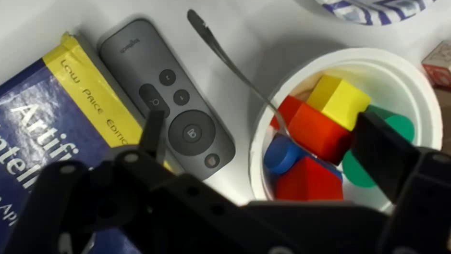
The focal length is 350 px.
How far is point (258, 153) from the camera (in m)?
0.245
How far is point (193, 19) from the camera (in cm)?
27.5
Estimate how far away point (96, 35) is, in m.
0.265
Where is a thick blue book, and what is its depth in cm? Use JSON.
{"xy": [16, 150], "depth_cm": 22.7}
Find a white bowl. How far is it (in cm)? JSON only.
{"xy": [430, 111], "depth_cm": 26.1}
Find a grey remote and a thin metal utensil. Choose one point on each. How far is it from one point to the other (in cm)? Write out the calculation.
Grey remote: pixel (132, 54), depth ≈ 26.7 cm
Thin metal utensil: pixel (235, 70), depth ≈ 29.0 cm
Difference in the image plane ≈ 8.2 cm
Depth difference = 29.0 - 26.7 = 2.3 cm
Distance = sqrt(difference in the image plane^2 + depth difference^2) = sqrt(8.2^2 + 2.3^2) = 8.5 cm
